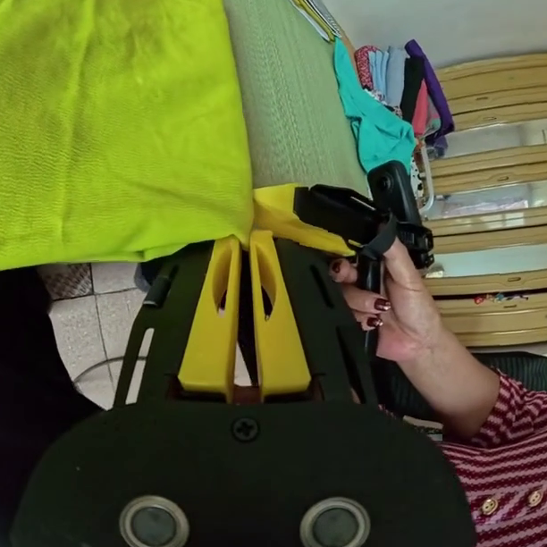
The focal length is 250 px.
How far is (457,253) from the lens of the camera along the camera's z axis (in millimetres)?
1596

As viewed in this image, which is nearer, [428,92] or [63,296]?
[63,296]

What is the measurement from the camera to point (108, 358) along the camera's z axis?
2.248 feet

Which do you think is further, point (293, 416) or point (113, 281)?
point (113, 281)

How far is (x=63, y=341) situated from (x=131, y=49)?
78.4 centimetres

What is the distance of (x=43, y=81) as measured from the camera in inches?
2.77

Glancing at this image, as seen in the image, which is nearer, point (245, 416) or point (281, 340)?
point (245, 416)

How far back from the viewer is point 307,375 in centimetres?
6.9

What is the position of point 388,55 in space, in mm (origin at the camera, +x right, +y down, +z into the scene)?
(686, -1160, 972)

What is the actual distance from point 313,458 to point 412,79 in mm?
1643

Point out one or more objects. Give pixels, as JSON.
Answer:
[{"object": "wooden cabinet", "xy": [519, 214]}, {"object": "woven mat", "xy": [278, 71]}, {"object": "green short sleeve", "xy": [37, 98]}]

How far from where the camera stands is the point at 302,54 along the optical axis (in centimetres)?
47.2

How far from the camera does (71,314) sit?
587 millimetres

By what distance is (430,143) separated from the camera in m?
1.405

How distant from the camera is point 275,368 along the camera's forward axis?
70 mm

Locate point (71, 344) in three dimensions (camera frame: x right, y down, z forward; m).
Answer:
(-0.596, 0.237, 0.584)

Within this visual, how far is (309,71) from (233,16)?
0.291m

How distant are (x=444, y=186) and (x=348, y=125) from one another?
48.23 inches
